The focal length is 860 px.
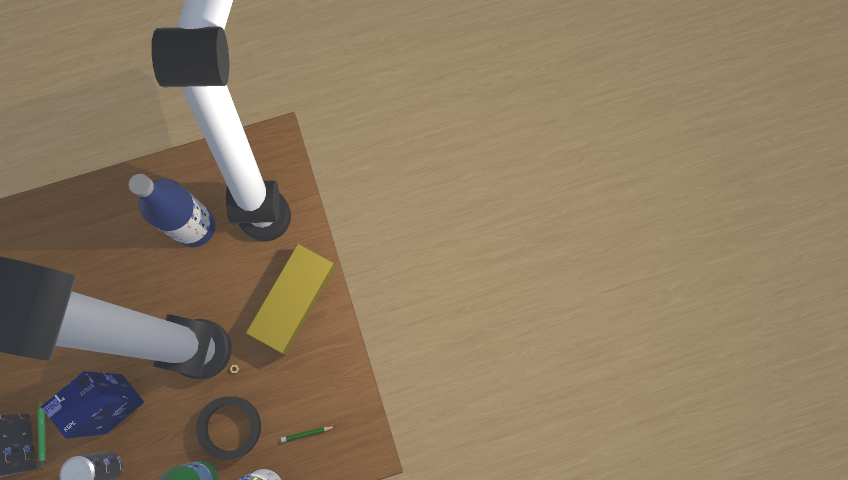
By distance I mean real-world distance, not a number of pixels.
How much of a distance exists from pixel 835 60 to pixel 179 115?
174.6 cm

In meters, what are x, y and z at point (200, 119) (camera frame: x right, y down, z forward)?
(-0.289, -0.156, 1.112)

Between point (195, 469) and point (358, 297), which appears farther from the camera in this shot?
point (358, 297)

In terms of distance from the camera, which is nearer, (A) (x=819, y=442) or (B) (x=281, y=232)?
(B) (x=281, y=232)

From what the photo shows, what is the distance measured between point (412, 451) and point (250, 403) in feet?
2.44

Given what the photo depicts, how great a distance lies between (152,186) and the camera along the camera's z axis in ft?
4.01

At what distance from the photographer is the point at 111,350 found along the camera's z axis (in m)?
1.01

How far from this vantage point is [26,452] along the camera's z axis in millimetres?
1404

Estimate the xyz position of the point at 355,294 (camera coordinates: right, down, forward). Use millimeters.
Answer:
(-173, 138, 2166)

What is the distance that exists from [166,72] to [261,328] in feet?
1.79

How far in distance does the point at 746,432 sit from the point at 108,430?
58.82 inches

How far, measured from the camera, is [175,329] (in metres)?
1.22

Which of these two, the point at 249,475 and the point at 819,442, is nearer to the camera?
the point at 249,475

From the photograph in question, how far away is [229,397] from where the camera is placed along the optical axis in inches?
56.27

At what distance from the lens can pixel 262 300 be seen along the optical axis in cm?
148.3

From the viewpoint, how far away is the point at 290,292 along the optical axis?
1433 mm

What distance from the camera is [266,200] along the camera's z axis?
136.3 cm
